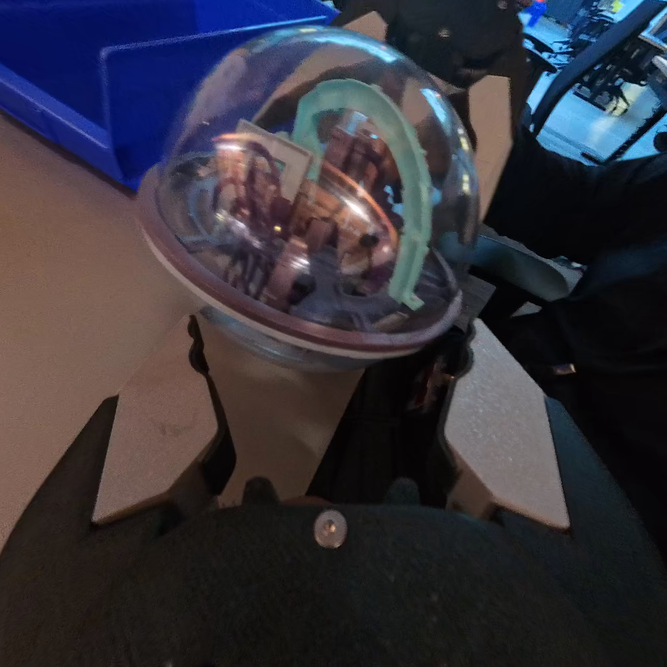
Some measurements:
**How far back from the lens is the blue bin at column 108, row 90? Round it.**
16 cm

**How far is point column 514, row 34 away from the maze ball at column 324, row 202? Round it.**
19 cm

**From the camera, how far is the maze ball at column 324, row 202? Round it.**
9 cm

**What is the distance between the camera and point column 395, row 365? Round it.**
39 cm

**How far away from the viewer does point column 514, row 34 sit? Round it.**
16 cm

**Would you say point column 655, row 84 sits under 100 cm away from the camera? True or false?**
false

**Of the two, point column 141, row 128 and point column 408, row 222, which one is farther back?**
point column 141, row 128

